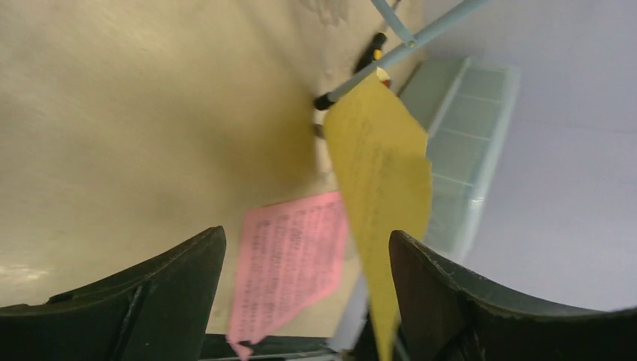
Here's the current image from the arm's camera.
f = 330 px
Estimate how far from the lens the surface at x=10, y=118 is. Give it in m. 0.176 m
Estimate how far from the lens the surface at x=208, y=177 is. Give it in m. 0.307 m
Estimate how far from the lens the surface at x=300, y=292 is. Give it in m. 0.537 m
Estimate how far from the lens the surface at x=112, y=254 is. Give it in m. 0.245 m
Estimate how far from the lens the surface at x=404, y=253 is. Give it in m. 0.123 m
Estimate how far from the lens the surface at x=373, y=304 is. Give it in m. 0.234 m
